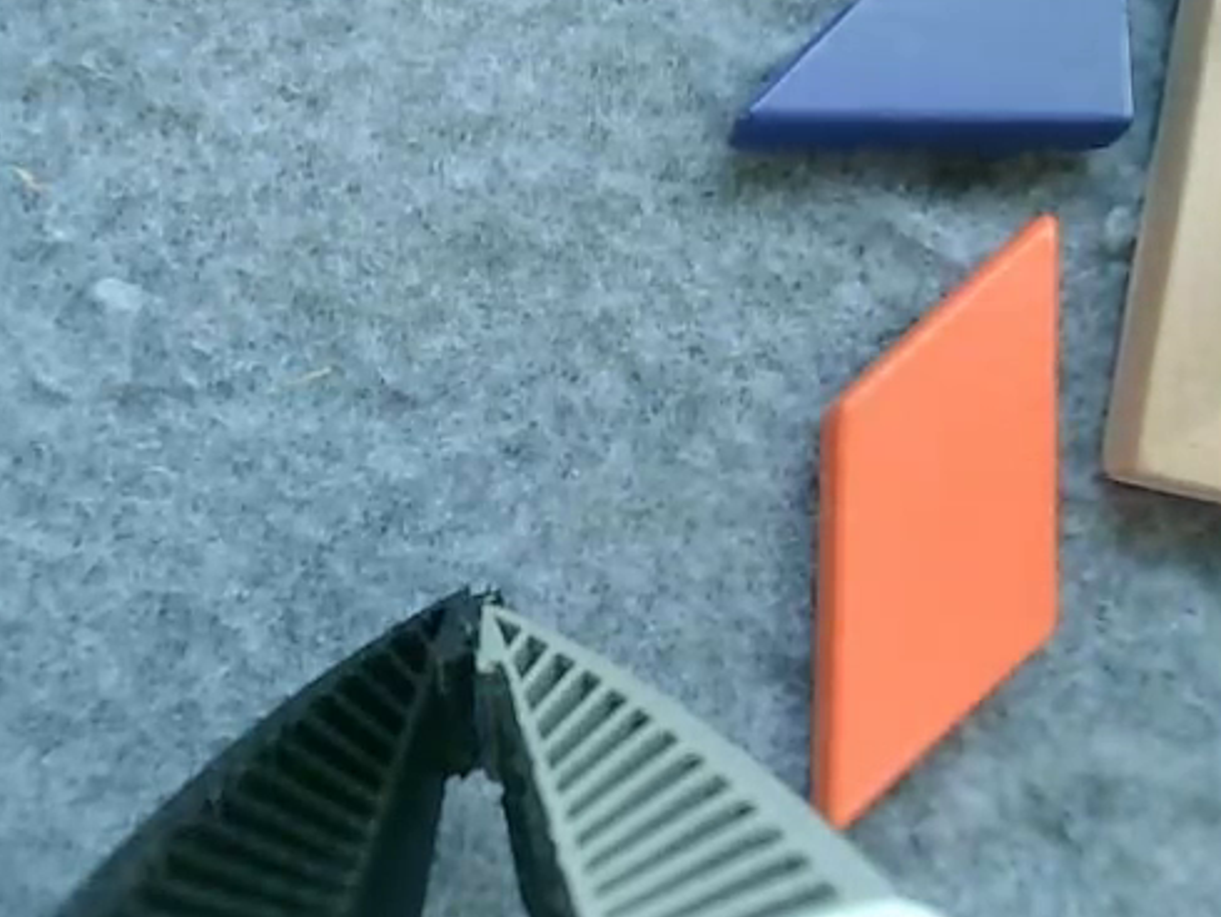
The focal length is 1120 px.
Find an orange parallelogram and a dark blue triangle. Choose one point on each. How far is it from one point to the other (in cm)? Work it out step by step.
Orange parallelogram: pixel (940, 522), depth: about 12.7 cm
Dark blue triangle: pixel (990, 26), depth: about 13.1 cm
Difference across the image: about 5.8 cm
Depth difference = 13.1 - 12.7 = 0.4 cm
Straight-line distance = sqrt(difference across the image^2 + depth difference^2) = sqrt(5.8^2 + 0.4^2) = 5.8 cm
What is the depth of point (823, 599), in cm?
13.0
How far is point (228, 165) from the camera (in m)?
0.14
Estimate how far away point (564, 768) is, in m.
0.10
